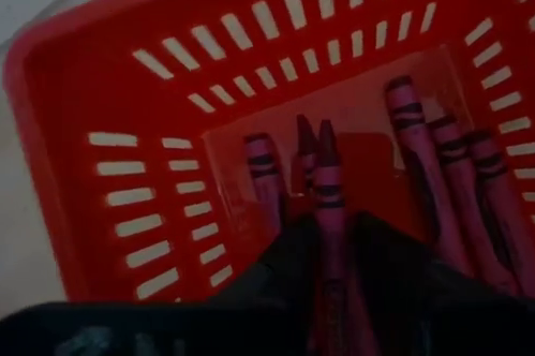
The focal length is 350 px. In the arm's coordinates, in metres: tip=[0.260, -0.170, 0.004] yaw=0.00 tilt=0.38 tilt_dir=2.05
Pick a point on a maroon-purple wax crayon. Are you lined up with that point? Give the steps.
Maroon-purple wax crayon: at (331, 189)
Where the gripper would land: (339, 226)
Offset right in the picture ≈ 0.000 m
Offset up in the picture ≈ 0.013 m
Picture right, in the arm's axes = (cos(yaw), sin(yaw)) = (cos(0.00), sin(0.00)) = (1.000, 0.000)
Picture up, in the arm's axes = (-sin(yaw), cos(yaw)) = (0.000, 1.000)
Move = offset right * picture right + offset up * picture up = 0.000 * (1.000, 0.000) + 0.013 * (0.000, 1.000) = (0.000, 0.013) m
New position = tip + move = (0.260, -0.170) + (0.000, 0.013) = (0.260, -0.157) m
Length of the move = sqrt(0.000^2 + 0.013^2) = 0.013 m
Lined up (within 0.02 m)? 0.013 < 0.02, so yes
